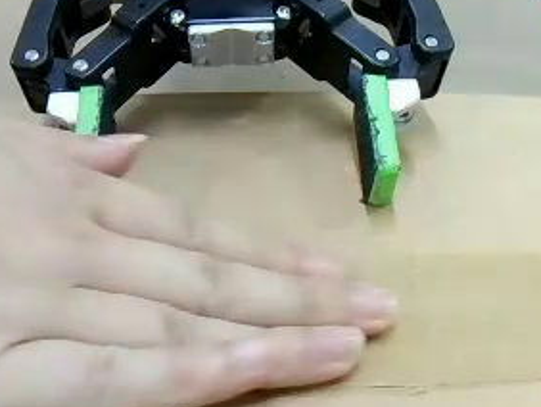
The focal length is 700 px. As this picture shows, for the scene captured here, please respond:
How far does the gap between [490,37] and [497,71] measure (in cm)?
6.3

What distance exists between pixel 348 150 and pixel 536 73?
33.7 cm

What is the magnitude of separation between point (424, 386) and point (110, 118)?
13.5cm

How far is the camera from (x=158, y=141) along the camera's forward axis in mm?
252

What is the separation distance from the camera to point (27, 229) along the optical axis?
14.0cm

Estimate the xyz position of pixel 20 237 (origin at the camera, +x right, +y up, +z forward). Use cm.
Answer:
(-5.2, -0.6, 13.8)

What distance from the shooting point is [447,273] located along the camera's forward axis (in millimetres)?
201

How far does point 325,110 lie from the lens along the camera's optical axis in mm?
269

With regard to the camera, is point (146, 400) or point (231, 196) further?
point (231, 196)

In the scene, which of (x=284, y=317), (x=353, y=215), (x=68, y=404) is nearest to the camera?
(x=68, y=404)

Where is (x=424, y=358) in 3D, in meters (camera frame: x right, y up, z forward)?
(0.041, -0.040, 0.176)

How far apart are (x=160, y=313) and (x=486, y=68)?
437mm

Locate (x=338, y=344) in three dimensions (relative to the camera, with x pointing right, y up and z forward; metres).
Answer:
(0.017, -0.034, 0.165)

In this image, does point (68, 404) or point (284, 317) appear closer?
point (68, 404)

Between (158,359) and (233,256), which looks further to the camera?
(233,256)

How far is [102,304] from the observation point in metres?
0.141

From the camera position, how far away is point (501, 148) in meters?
0.249

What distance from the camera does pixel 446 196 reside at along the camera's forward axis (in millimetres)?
228

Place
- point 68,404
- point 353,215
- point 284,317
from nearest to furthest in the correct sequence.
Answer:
1. point 68,404
2. point 284,317
3. point 353,215

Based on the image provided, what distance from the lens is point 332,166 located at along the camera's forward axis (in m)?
0.240

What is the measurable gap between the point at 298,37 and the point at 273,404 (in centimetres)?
14.0

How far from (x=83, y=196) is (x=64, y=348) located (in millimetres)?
40

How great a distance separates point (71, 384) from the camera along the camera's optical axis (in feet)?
0.419
